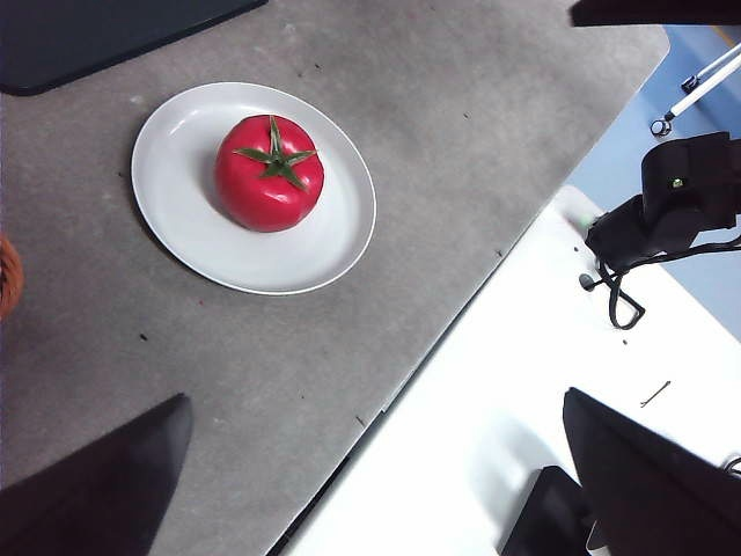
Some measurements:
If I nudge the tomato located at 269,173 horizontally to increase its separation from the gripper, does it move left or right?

Left

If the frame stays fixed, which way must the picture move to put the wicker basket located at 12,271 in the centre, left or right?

Right

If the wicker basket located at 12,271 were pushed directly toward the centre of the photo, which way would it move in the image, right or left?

Right

